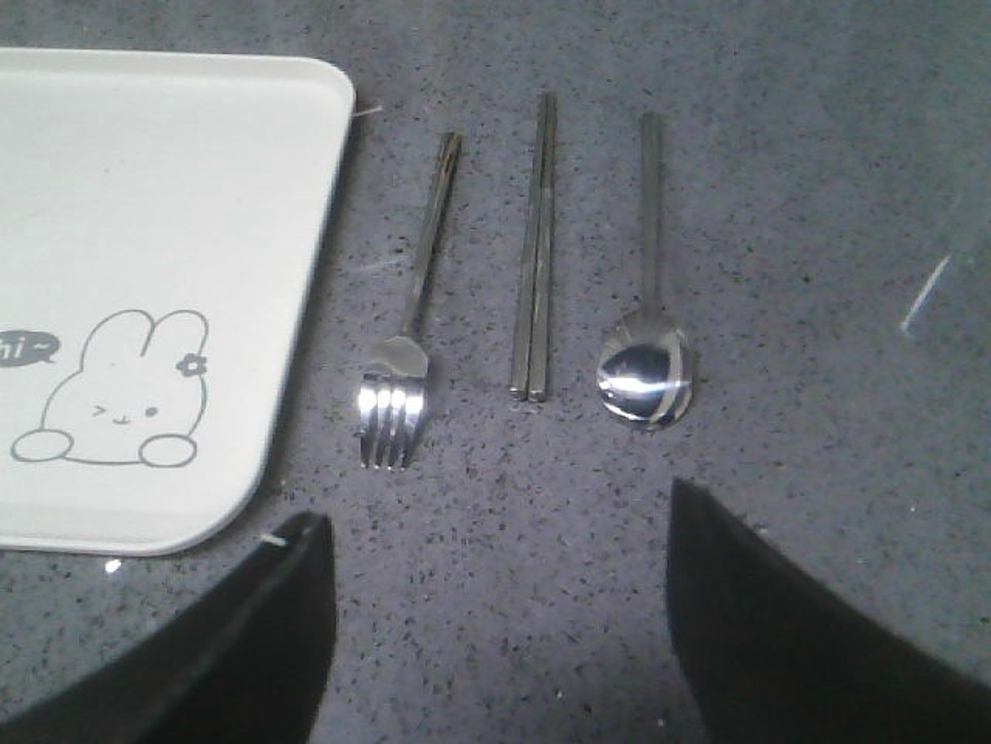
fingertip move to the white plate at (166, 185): Left 156 millimeters, up 19 millimeters, forward 264 millimeters.
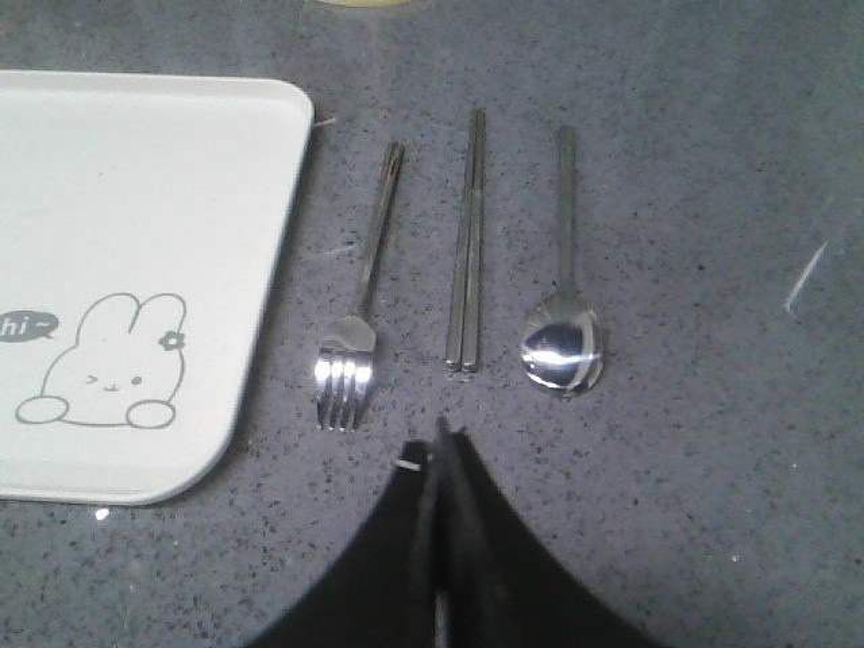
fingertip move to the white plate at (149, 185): Left 157 millimeters, up 5 millimeters, forward 266 millimeters.
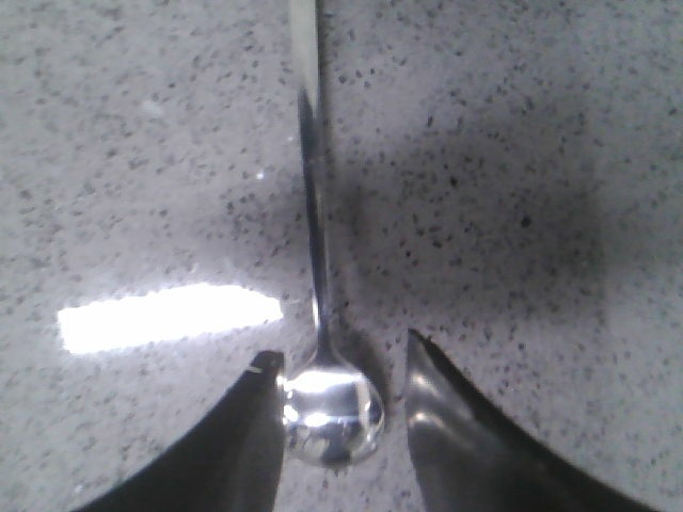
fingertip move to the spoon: Left 5 millimeters, down 48 millimeters, forward 50 millimeters.
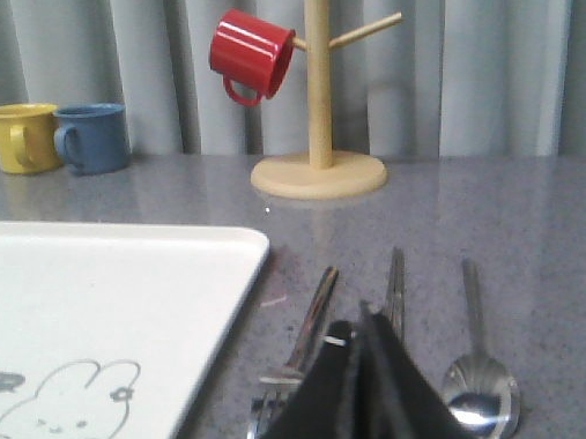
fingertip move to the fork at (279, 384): Left 41 millimeters, down 116 millimeters, forward 143 millimeters.
